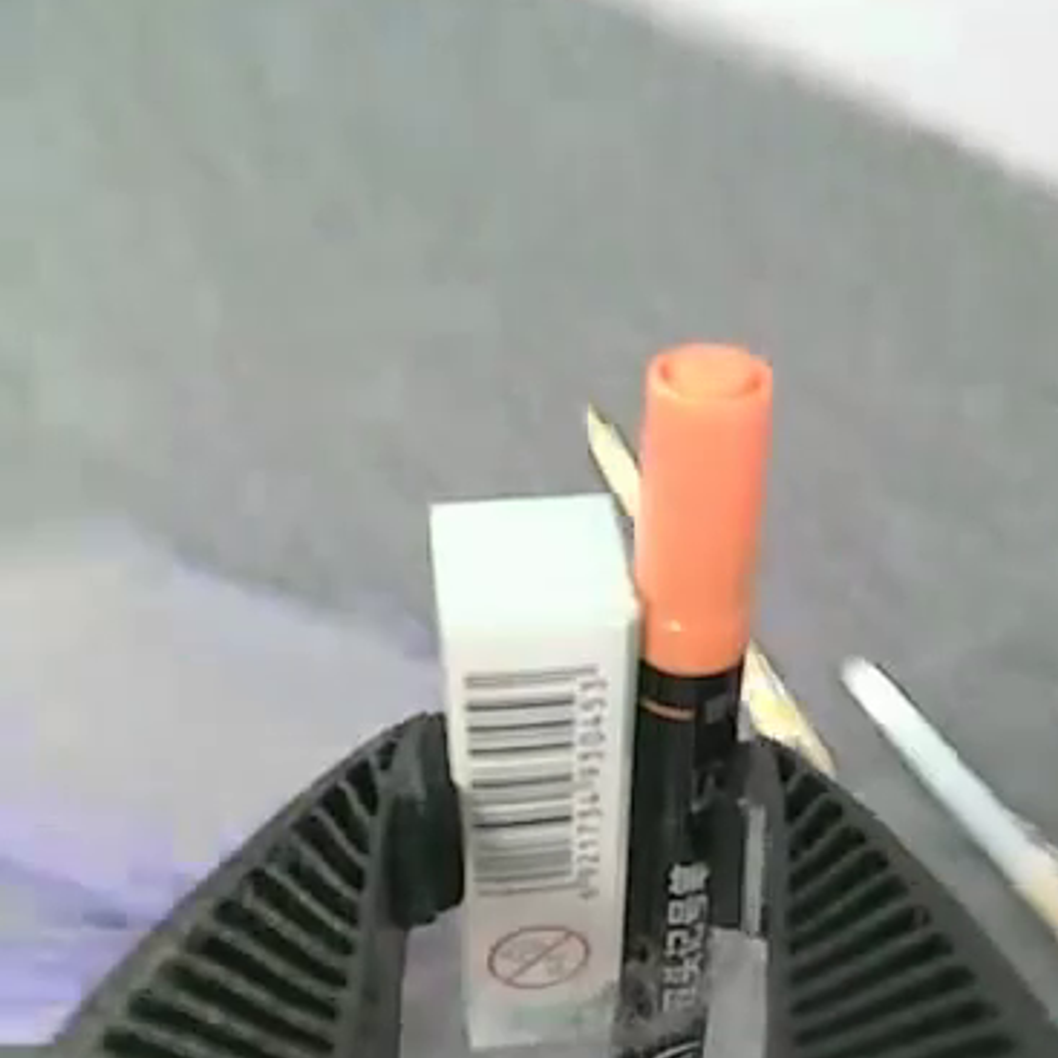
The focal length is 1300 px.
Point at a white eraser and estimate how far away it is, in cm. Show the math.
Position in the image: (534, 707)
Edges: (452, 776), (630, 763)
Apparent size = √((630 − 452)² + (776 − 763)²) = 178 px
True size ≈ 1.7 cm
Depth = focal length × true size ÷ apparent size = 1300 × 1.7 ÷ 178 = 12.4 cm
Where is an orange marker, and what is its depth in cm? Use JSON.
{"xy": [690, 534], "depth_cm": 11.1}
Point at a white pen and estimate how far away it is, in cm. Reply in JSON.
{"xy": [1013, 851], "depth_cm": 39.0}
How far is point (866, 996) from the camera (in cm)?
9.5
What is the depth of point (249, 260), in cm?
45.7
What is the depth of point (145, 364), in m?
0.433
